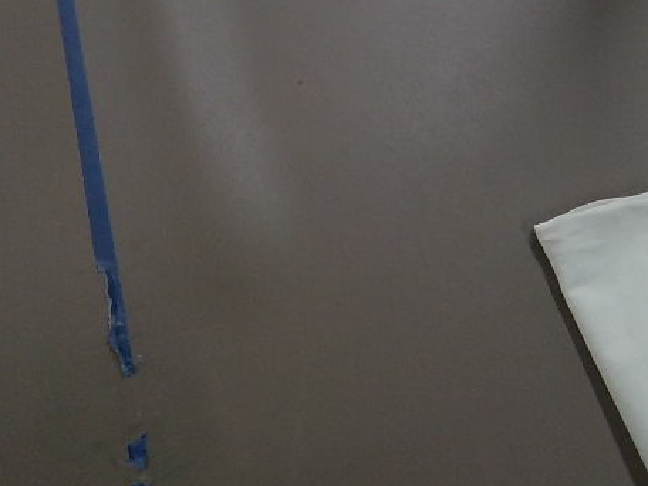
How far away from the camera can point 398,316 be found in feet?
1.08

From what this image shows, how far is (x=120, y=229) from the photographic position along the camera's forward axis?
0.34 metres

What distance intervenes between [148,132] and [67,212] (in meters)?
0.06

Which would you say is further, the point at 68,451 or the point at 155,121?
the point at 155,121

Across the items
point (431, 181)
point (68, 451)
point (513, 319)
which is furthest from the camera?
point (431, 181)

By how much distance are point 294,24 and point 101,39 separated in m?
0.11

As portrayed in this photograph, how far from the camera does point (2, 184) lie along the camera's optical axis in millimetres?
352

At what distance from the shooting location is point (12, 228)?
34.3 cm

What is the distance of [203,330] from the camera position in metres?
0.32

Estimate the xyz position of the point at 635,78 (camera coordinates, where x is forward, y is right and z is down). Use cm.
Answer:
(38.9, 18.9, -10.0)

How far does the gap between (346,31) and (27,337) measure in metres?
0.24

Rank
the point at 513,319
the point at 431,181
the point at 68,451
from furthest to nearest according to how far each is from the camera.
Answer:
the point at 431,181, the point at 513,319, the point at 68,451

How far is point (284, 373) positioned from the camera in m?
0.32

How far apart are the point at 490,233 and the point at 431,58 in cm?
11.7

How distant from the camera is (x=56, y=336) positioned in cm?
32.2

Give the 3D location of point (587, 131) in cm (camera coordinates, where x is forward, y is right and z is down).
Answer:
(37.3, 15.2, -6.5)

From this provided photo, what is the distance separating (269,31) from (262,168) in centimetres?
9.3

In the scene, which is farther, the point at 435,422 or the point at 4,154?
the point at 4,154

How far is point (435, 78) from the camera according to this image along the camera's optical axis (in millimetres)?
386

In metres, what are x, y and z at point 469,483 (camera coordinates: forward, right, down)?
(0.298, 0.066, 0.109)

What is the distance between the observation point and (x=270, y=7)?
1.322 ft

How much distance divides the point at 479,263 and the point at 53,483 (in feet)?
0.73
